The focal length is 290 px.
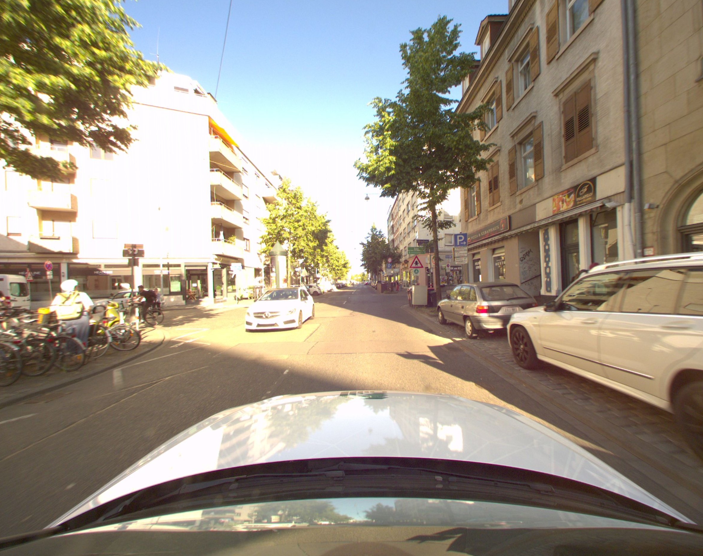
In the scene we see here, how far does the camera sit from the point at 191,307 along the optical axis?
21426mm

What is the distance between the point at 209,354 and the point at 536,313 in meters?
6.59

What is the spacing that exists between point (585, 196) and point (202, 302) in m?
24.9

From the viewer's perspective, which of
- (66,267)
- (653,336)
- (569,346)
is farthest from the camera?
(66,267)

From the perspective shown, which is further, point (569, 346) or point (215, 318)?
point (215, 318)

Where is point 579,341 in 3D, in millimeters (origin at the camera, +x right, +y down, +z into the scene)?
(2781, 768, 3440)

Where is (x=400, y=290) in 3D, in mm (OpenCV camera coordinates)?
(6963, 1759, 40572)

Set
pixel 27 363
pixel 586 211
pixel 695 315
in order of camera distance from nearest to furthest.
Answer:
1. pixel 695 315
2. pixel 27 363
3. pixel 586 211

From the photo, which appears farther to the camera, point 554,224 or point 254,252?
point 254,252

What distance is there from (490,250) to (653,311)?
13.9 meters

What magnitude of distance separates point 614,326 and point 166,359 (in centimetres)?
774

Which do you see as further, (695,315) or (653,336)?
(653,336)

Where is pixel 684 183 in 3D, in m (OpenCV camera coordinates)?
(7.21, -2.02, 6.07)

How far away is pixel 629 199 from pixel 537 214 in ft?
12.2

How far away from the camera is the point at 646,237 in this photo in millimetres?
6874

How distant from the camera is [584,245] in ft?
29.0

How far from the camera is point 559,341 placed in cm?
381

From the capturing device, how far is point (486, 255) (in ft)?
51.5

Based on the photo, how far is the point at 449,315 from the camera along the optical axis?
1002 cm

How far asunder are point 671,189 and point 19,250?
107 feet

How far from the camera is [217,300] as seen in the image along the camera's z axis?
2490 cm

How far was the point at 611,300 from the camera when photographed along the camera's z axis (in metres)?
3.09

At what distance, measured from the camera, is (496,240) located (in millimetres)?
14167
